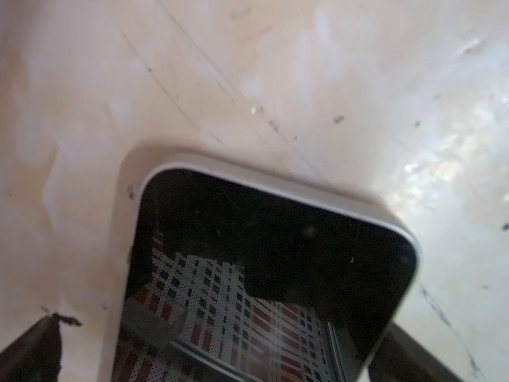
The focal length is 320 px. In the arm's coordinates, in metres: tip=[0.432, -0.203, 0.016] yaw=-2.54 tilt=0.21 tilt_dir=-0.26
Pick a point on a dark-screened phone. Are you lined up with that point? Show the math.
Dark-screened phone: pixel (263, 301)
Going straight down, the gripper lands at: (210, 338)
Offset right in the picture ≈ 0.015 m
Offset up in the picture ≈ 0.014 m
Picture right, in the arm's axes = (cos(yaw), sin(yaw)) = (cos(-2.54), sin(-2.54)) = (-0.824, -0.566)
Picture up, in the arm's axes = (-sin(yaw), cos(yaw)) = (0.566, -0.824)
Move = offset right * picture right + offset up * picture up = 0.015 * (-0.824, -0.566) + 0.014 * (0.566, -0.824) = (-0.004, -0.020) m
New position = tip + move = (0.432, -0.203) + (-0.004, -0.020) = (0.428, -0.223) m
Distance to move = sqrt((-0.004)^2 + (-0.020)^2) = 0.02040 m
Lined up (within 0.02 m)? 0.02040 >= 0.02, so no
